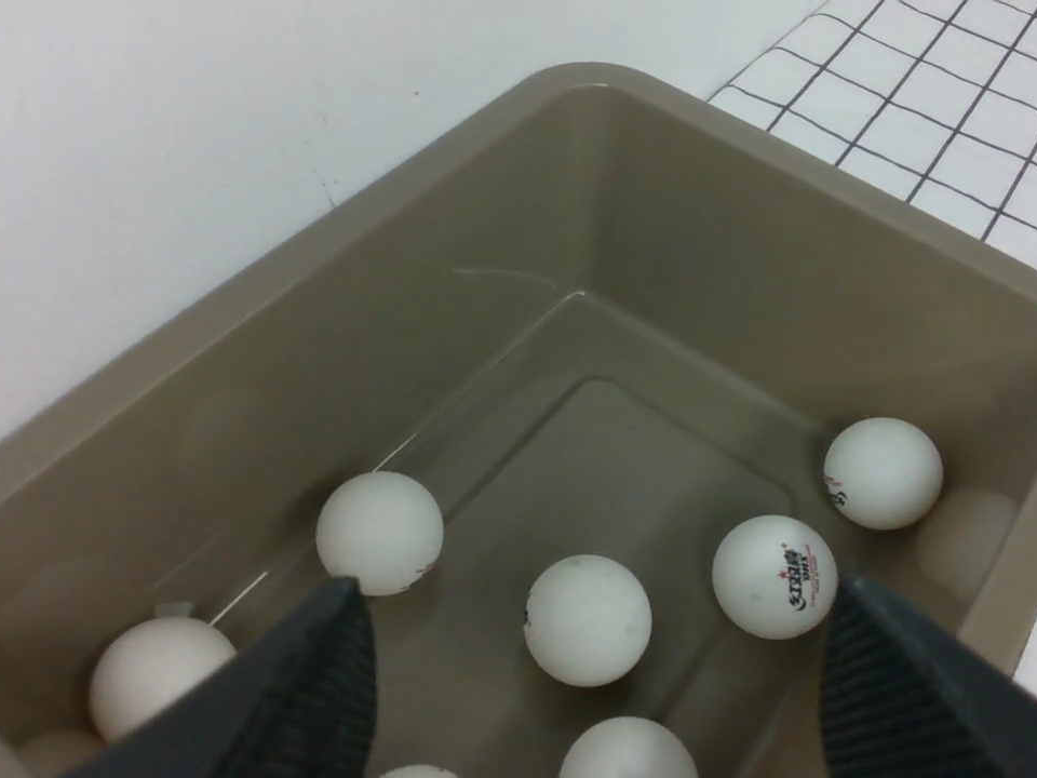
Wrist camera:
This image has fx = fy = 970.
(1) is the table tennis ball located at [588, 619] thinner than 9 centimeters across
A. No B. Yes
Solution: B. Yes
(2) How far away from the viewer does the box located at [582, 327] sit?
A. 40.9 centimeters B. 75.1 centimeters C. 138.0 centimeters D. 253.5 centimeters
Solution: A. 40.9 centimeters
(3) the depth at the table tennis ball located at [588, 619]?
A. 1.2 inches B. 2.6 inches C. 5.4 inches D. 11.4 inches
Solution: D. 11.4 inches
